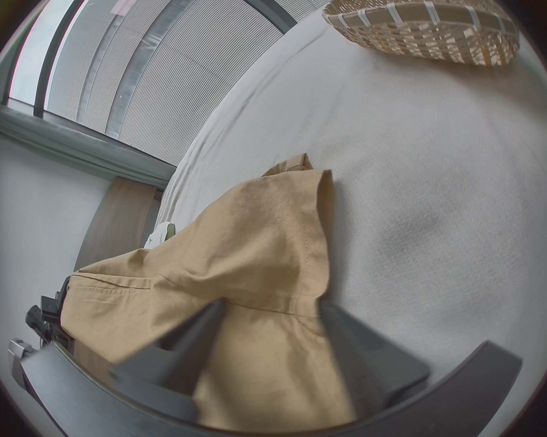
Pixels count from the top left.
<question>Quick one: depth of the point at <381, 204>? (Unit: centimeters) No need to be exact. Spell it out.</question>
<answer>Nine centimetres.</answer>
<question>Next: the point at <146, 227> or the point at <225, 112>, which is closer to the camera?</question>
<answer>The point at <225, 112>.</answer>
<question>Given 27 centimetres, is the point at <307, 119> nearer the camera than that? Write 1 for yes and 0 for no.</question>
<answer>1</answer>
